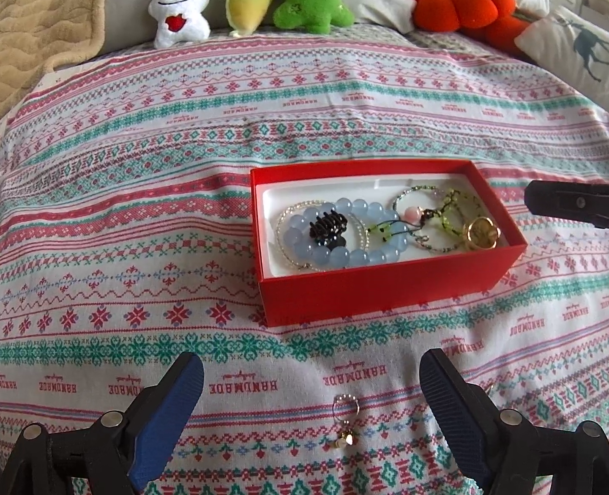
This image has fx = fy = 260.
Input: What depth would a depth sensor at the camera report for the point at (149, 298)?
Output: 19.1 cm
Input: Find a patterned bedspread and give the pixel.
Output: (144, 149)
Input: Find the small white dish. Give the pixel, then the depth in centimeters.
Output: no small white dish in this image
